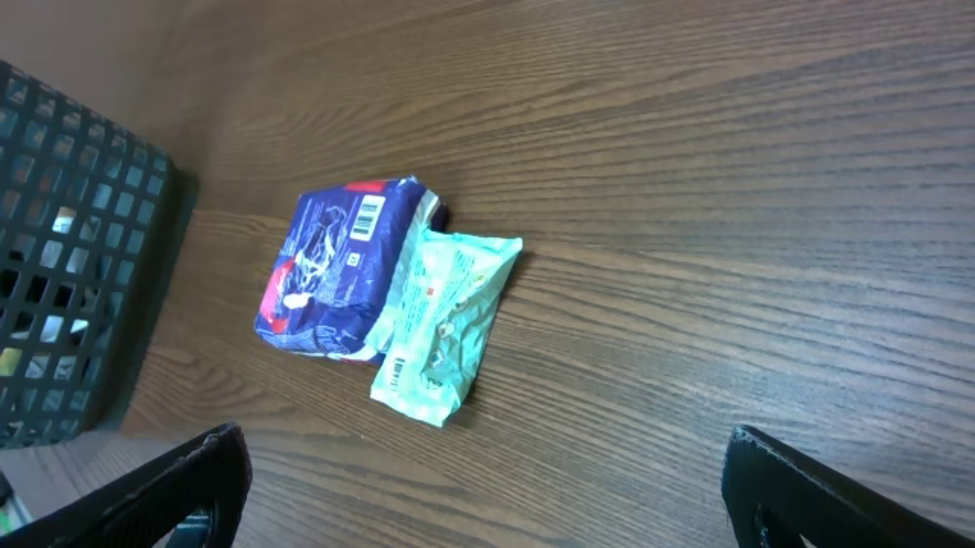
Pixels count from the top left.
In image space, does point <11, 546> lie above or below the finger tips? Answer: Below.
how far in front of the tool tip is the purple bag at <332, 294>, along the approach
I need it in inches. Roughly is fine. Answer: 9 in.
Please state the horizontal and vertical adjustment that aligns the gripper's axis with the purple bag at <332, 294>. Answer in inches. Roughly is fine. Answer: Left by 4 in, then down by 3 in.
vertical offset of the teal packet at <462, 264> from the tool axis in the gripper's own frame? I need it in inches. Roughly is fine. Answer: Down by 2 in.
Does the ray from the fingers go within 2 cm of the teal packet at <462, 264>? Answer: No.
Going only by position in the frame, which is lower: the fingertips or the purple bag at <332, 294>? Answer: The fingertips.
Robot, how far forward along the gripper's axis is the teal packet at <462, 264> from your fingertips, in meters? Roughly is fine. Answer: 0.22 m.
